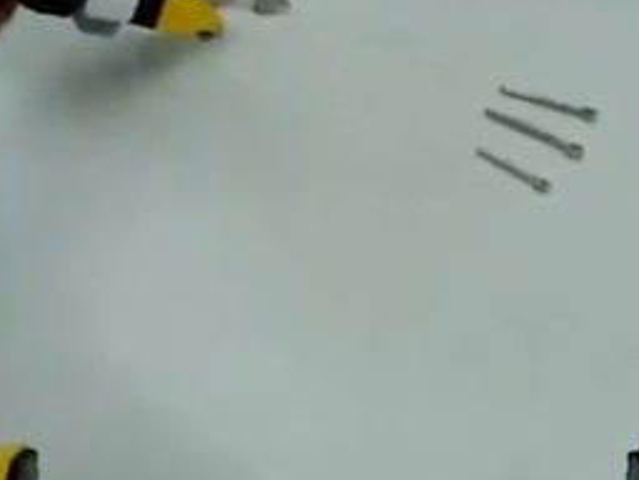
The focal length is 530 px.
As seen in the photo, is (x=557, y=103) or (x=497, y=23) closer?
(x=557, y=103)

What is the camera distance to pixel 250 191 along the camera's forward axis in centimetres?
24.3

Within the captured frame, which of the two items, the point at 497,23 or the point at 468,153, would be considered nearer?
the point at 468,153

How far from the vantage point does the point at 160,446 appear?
0.173 metres

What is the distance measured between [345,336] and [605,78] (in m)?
0.201

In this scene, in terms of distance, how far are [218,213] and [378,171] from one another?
7.5 cm

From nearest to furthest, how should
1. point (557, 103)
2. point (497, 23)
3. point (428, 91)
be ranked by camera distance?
point (557, 103) → point (428, 91) → point (497, 23)

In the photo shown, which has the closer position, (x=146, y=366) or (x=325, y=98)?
(x=146, y=366)

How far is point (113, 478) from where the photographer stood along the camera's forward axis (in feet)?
0.548

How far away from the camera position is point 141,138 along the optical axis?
28.5cm

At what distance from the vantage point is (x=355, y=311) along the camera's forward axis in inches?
7.65

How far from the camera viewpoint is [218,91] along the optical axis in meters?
0.299

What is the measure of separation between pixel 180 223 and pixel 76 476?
121 millimetres

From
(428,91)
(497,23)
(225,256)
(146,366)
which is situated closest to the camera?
(146,366)

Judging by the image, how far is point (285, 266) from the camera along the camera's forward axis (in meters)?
0.213

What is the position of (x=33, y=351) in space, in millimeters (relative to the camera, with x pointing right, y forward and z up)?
(-126, 207, -50)

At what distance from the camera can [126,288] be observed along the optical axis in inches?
8.66

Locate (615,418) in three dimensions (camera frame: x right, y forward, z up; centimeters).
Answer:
(9.8, 14.9, -6.0)

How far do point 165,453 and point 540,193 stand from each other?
18.1cm

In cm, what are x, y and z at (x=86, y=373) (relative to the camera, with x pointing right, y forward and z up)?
(-9.5, 19.6, -5.5)

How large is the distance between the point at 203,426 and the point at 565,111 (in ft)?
0.719

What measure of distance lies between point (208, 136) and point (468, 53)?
15.3cm

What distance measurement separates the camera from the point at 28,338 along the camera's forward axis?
212 mm
